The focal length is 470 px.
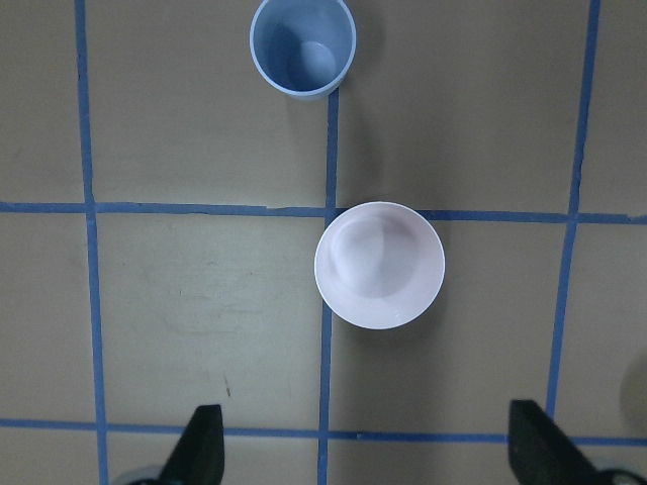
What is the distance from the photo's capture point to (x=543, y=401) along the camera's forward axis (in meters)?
0.502

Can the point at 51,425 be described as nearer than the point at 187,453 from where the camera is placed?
No

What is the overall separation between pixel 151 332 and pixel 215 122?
225 millimetres

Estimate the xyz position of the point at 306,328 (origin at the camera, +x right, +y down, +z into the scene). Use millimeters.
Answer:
(-26, 90, 486)

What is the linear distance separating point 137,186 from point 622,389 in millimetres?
541

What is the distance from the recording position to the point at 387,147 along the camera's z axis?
17.64 inches

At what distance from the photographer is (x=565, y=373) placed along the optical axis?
0.497m

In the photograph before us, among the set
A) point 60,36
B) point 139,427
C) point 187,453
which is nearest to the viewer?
point 187,453

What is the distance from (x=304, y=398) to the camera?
1.644 feet

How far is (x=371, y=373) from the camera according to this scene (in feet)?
1.635

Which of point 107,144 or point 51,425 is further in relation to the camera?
point 51,425

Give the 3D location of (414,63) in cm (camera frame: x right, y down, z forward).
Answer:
(7.5, -16.2, 43.0)

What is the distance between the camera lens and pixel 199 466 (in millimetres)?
112

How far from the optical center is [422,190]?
457 mm

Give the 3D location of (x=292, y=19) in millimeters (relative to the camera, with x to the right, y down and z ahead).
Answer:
(-33, -187, 398)

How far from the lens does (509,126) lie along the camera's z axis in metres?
0.441

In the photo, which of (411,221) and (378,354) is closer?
(411,221)

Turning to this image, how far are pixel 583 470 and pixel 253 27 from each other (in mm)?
356

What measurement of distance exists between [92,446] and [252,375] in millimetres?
196

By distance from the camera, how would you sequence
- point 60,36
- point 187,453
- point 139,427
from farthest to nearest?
point 139,427, point 60,36, point 187,453

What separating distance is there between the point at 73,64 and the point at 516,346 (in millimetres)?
512

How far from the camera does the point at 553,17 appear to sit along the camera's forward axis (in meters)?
0.418

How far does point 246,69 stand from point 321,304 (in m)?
0.238
